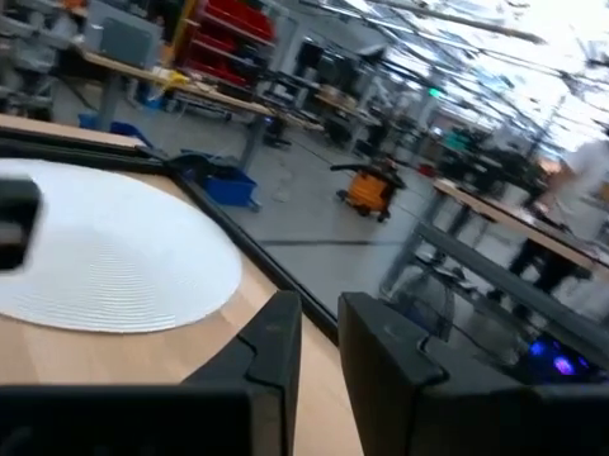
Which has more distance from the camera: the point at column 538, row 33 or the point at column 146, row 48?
The point at column 538, row 33.

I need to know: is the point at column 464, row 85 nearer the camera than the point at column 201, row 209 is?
No.

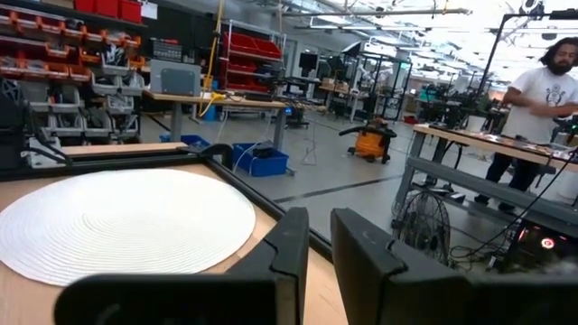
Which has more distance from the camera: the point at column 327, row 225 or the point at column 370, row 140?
The point at column 370, row 140.

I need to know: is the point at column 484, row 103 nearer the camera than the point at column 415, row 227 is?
No.

